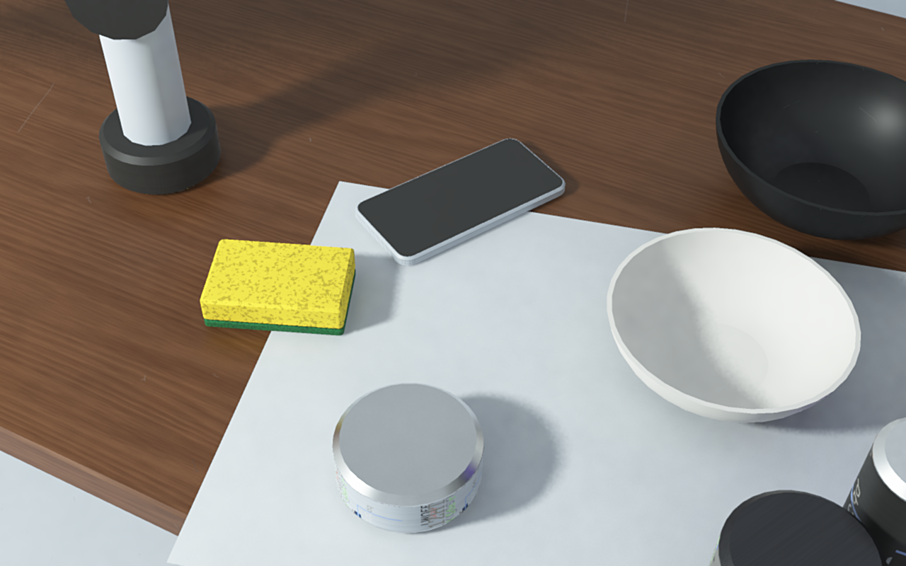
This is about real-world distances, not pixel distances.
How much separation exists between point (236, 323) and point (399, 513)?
0.190 m

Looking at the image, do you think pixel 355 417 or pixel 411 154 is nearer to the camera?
pixel 355 417

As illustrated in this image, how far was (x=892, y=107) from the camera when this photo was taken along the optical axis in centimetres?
83.8

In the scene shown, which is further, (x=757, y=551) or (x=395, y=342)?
(x=395, y=342)

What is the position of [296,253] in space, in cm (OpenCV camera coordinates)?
(-10.3, -1.9, 74.4)

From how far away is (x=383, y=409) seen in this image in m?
0.642

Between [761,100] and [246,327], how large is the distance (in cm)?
42.1

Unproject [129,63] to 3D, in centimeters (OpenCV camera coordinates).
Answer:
(-21.7, -14.8, 75.5)

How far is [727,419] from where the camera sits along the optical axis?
64.6cm

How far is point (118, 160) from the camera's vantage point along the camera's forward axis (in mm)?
800

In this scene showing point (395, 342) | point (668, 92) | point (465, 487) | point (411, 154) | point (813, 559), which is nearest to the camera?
point (813, 559)

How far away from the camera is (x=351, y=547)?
61.9 cm

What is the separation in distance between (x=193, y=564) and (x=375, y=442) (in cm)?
11.8

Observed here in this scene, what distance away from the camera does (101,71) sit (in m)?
0.926

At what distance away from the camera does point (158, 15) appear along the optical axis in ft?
2.358

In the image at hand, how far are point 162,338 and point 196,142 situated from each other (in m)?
0.161

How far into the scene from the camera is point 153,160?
796mm
